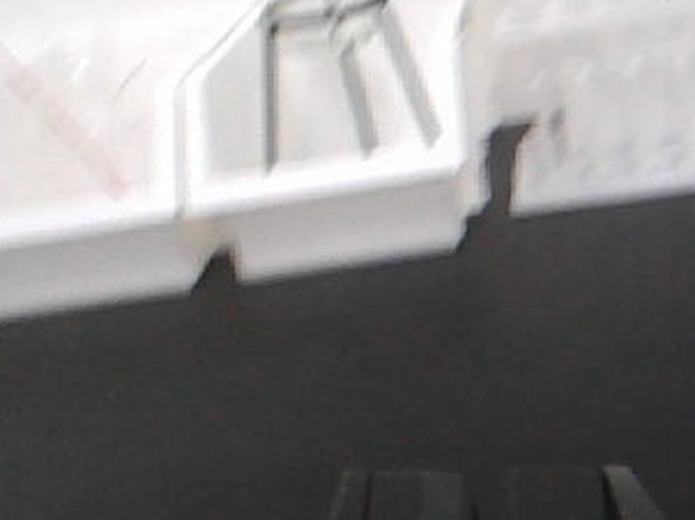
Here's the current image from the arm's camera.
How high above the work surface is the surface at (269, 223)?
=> 3.3 centimeters
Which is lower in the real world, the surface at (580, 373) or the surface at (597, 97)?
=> the surface at (580, 373)
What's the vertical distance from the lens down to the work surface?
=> 26.3 centimeters
